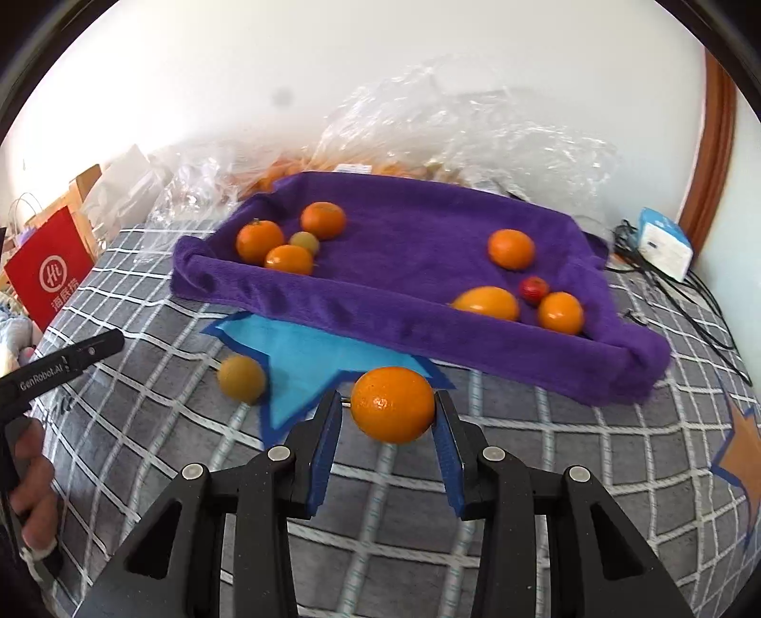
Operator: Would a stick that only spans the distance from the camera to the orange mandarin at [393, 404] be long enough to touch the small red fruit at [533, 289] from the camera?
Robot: no
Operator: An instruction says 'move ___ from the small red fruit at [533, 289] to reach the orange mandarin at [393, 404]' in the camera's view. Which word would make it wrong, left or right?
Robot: right
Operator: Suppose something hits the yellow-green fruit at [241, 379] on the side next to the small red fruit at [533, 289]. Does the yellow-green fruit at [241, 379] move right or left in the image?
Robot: left
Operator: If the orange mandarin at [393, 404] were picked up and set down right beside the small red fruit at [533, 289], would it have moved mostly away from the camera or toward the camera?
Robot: away from the camera
